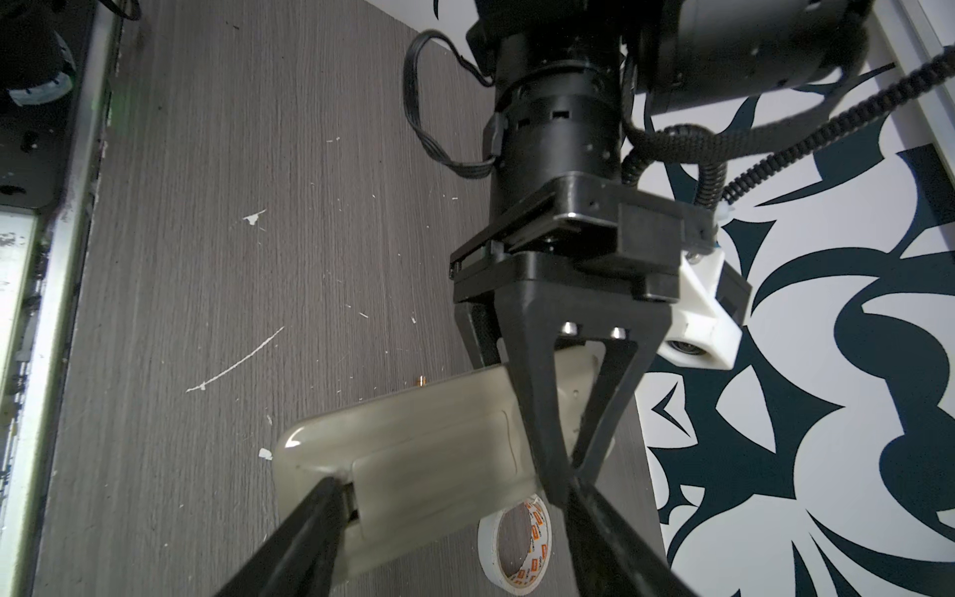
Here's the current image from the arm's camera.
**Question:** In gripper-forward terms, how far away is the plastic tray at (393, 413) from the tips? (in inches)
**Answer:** 0.9 in.

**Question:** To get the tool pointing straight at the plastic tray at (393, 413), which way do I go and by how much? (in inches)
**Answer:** Left 0.8 in, up 0.3 in.

